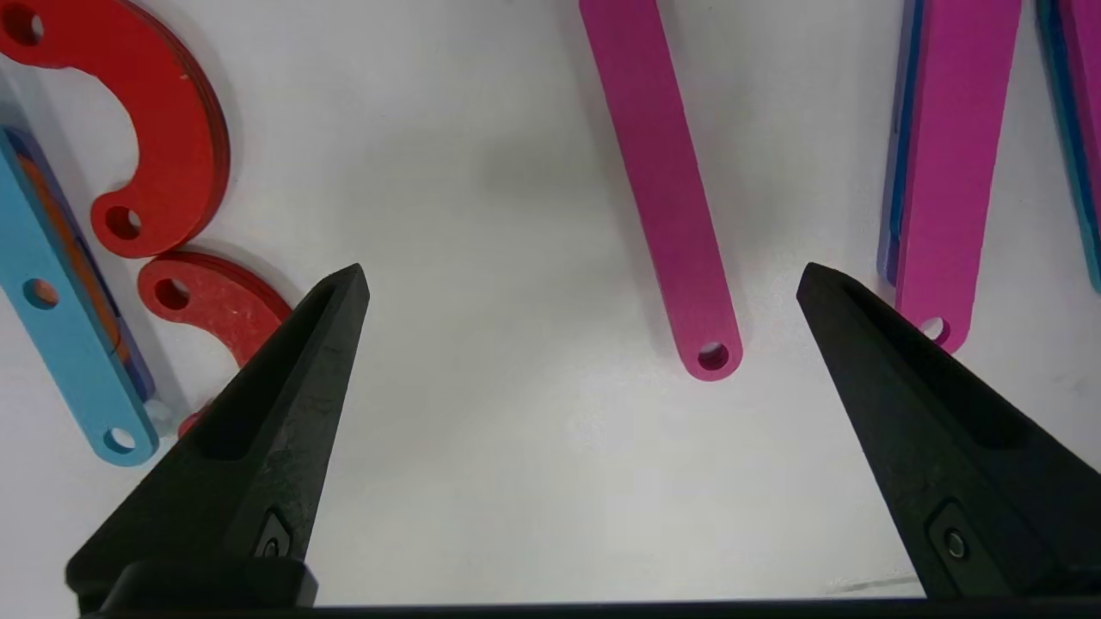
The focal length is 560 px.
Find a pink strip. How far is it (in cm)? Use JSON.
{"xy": [682, 229], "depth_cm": 15.1}
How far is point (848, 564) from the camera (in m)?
0.20
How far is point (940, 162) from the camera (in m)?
0.14
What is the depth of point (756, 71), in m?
0.14
